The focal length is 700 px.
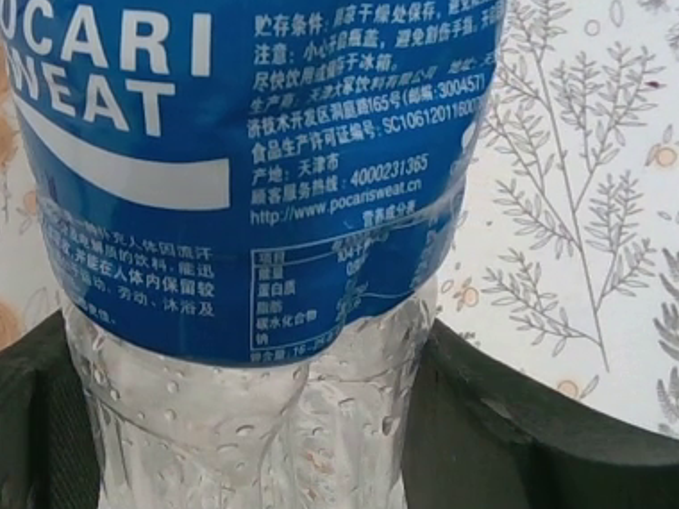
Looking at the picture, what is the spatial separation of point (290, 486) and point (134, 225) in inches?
2.11

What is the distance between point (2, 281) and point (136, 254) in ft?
1.072

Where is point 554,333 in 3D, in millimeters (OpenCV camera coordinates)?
(92, 34, 320)

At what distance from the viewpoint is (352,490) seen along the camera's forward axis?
0.387 feet

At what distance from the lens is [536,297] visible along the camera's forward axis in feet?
1.051

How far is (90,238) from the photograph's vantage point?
7.8cm

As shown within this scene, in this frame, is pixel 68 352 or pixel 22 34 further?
pixel 68 352

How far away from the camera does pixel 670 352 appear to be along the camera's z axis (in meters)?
0.314

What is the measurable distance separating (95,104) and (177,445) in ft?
0.169

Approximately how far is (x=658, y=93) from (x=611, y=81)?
0.062ft

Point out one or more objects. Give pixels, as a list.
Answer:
- clear bottle (251, 147)

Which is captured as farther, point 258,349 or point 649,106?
point 649,106

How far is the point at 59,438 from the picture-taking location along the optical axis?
4.08 inches

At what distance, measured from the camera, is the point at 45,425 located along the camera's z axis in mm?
98

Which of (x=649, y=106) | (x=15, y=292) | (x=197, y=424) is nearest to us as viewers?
(x=197, y=424)

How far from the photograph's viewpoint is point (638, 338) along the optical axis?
31.5cm

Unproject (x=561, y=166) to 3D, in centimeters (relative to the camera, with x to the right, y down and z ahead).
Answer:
(9.5, -3.8, 31.6)

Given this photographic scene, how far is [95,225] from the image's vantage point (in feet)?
0.249
